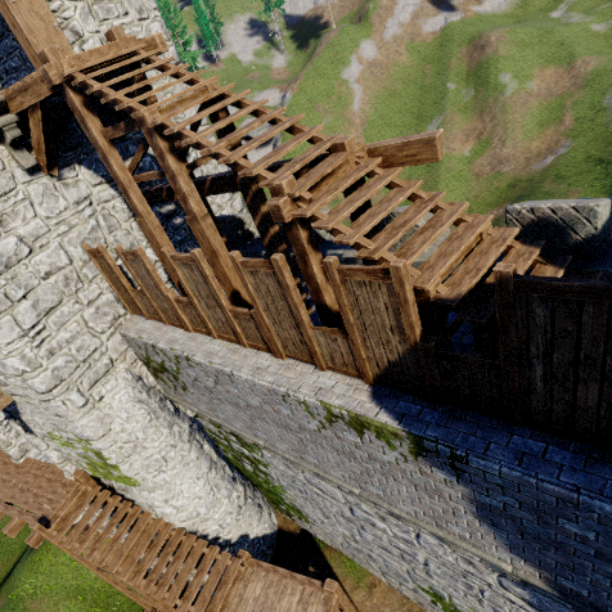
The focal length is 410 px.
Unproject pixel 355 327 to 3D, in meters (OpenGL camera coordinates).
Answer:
(0.67, -0.32, -5.62)

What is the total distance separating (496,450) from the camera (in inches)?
186

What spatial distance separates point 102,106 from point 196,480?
34.7ft

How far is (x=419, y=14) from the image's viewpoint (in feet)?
211

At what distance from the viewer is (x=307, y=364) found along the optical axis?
23.4ft

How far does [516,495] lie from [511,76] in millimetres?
60124

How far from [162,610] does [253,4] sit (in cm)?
8998

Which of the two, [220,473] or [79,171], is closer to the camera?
[79,171]

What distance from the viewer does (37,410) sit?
34.1 feet

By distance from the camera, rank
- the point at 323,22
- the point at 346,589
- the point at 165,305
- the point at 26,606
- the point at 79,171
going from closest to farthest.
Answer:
the point at 165,305 → the point at 79,171 → the point at 346,589 → the point at 26,606 → the point at 323,22

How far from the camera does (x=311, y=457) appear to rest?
8003 mm

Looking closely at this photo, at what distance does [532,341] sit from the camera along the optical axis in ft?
13.4

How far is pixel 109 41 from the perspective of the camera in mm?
8450

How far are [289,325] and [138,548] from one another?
31.3 ft

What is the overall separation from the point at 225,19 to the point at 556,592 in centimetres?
9037

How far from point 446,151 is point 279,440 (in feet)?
169

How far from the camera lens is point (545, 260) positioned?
5591mm

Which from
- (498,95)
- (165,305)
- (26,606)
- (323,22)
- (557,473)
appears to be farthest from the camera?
(323,22)

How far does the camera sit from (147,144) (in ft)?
25.3

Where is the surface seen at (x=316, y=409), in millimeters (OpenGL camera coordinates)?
(166, -1686, -6486)

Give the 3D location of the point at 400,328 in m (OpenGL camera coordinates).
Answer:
(1.16, -0.30, -5.10)

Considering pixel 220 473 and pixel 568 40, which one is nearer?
pixel 220 473

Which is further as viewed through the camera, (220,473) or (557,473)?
(220,473)
